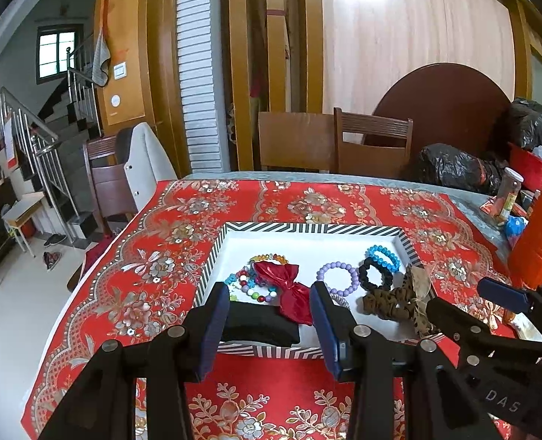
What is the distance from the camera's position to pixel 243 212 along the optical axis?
0.509 metres

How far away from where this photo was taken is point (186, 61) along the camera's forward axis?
89.1 cm

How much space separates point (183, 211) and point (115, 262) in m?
0.203

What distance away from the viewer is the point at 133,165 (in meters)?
0.872

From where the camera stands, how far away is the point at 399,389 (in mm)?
184

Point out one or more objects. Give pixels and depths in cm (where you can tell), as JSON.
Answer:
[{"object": "purple bead bracelet", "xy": [337, 277]}, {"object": "red bow", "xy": [288, 292], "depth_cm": 27.8}, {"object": "blue bead bracelet", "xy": [381, 258]}, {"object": "black cushion", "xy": [259, 323], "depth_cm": 24.7}, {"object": "brown scrunchie", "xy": [389, 303], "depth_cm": 27.2}, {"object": "jar", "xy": [508, 194]}]

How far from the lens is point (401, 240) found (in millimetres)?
377

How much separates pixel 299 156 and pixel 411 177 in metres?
0.544

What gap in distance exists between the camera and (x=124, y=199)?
933 millimetres

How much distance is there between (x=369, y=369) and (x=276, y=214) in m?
0.448

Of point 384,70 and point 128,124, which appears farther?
point 128,124

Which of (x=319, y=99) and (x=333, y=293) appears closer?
(x=333, y=293)

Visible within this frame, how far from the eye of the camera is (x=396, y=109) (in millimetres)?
973

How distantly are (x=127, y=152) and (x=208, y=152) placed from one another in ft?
1.459

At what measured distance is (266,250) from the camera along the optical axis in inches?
15.61

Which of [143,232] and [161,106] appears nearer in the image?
[143,232]

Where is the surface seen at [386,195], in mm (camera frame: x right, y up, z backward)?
(315, 69, -570)

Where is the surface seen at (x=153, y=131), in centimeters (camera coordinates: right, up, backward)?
(-59.3, 45.6, -99.7)
